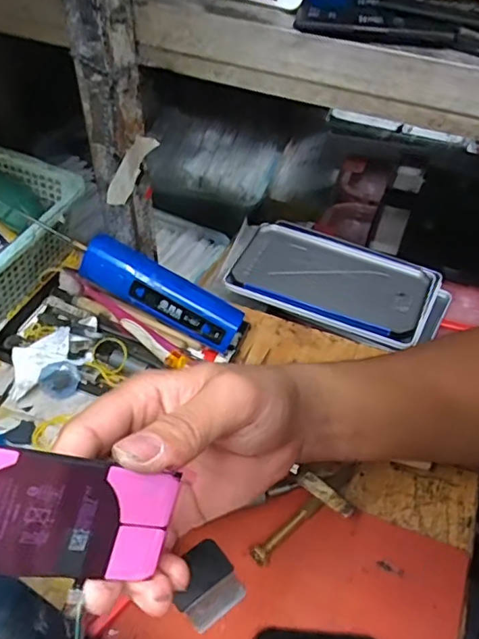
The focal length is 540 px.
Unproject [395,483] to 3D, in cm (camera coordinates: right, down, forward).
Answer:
(10.9, 11.4, 37.0)

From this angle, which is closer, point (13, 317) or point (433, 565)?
point (433, 565)

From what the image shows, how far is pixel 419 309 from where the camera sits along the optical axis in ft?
1.601

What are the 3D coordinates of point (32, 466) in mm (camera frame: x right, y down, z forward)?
(-72, 51, 188)

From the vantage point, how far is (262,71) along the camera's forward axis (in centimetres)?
33.8

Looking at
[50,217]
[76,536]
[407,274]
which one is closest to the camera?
[76,536]

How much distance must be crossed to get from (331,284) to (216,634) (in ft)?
1.044

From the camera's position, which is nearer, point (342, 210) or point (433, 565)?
point (433, 565)

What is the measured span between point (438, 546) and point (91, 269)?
0.315 m

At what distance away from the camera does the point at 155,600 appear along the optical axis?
20.4cm

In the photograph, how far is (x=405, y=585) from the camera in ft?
1.039

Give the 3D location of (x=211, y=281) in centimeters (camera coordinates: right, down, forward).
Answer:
(-3.2, -4.4, 63.1)

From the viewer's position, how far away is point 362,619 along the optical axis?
30.4 centimetres

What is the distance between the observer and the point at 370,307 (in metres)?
0.496

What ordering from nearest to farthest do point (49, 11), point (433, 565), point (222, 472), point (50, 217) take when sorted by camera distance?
point (222, 472) < point (433, 565) < point (49, 11) < point (50, 217)

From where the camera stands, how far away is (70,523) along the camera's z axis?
0.196 meters

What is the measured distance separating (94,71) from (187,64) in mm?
58

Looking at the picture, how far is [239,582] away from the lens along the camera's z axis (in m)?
0.319

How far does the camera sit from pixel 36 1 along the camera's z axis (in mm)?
366

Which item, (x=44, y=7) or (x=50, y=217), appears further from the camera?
(x=50, y=217)

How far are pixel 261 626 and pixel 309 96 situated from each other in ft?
1.038

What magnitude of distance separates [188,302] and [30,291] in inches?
5.96

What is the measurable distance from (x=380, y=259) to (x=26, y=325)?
0.330 m
